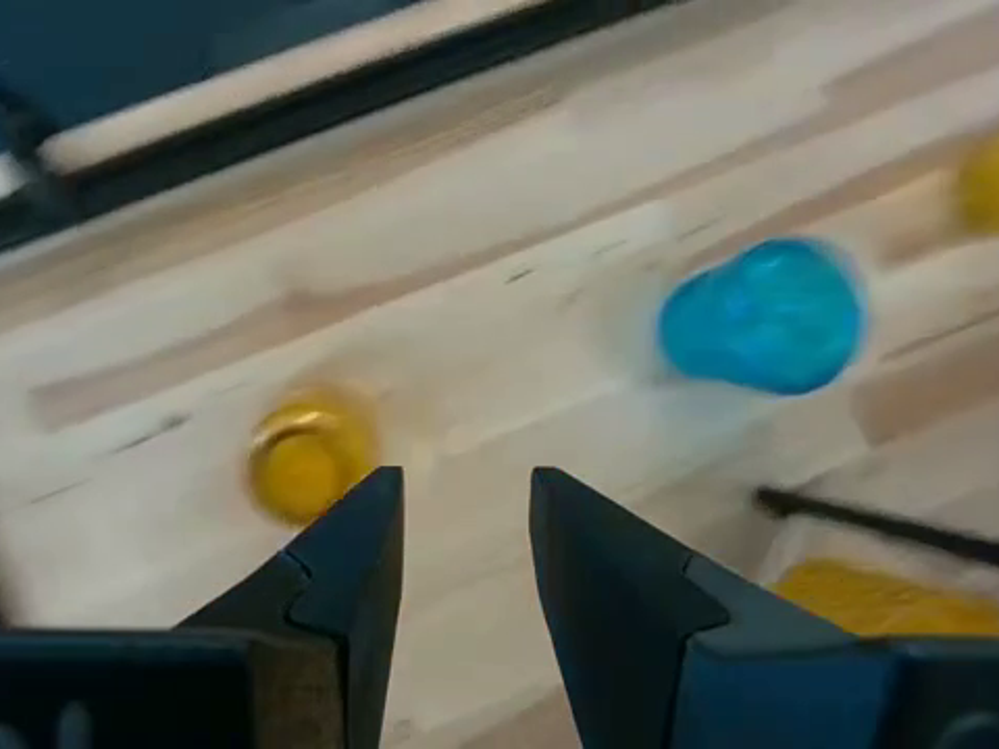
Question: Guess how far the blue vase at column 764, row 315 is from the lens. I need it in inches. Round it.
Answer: 11 inches

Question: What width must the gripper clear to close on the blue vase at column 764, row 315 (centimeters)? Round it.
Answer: 7 centimeters

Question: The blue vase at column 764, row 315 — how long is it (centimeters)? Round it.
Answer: 9 centimeters

